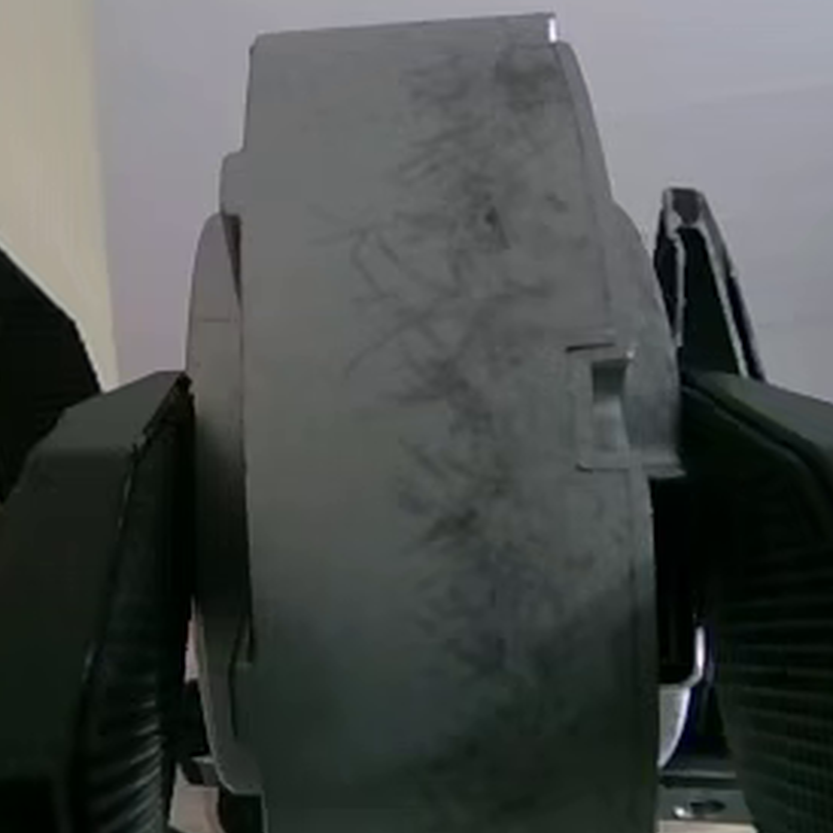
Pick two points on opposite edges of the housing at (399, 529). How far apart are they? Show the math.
True size ≈ 2.8 cm
Opposite edges: (247, 541), (653, 510)
Size in the image = √((653 - 247)² + (541 - 510)²) = 407 px
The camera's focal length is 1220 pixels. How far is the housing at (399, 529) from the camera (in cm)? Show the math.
Distance from the camera = focal length × true size / size in the image = 1220 × 2.8 / 407 = 8.4 cm
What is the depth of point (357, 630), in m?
0.084
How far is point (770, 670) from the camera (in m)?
0.079
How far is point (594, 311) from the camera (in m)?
0.091
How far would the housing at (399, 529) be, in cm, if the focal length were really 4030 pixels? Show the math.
Distance from the camera = focal length × true size / size in the image = 4030 × 2.8 / 407 = 27.7 cm
